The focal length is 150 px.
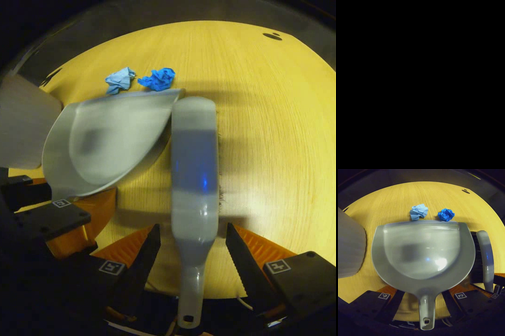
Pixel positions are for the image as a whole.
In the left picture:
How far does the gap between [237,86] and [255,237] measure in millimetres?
200

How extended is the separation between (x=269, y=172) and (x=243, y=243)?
91 mm

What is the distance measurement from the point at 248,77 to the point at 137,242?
0.846ft

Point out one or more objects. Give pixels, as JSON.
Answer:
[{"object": "grey broom", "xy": [193, 158]}, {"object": "bin", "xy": [16, 126]}]

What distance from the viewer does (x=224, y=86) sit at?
157mm

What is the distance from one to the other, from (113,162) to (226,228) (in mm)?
154

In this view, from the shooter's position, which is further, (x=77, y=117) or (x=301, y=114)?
(x=77, y=117)

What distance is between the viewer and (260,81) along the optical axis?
0.478 ft

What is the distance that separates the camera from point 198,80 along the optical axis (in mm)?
167

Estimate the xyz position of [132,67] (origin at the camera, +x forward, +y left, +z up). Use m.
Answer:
(0.200, 0.070, 0.198)

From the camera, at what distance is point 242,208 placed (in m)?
0.14

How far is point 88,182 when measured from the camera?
0.18 metres

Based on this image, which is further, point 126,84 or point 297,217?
point 126,84

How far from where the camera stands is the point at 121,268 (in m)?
0.06

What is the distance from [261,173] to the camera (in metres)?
0.14

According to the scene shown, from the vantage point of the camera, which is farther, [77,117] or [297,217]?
[77,117]

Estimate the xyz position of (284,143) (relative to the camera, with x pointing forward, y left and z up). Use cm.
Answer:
(13.0, -13.1, 3.3)

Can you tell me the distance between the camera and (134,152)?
6.63 inches
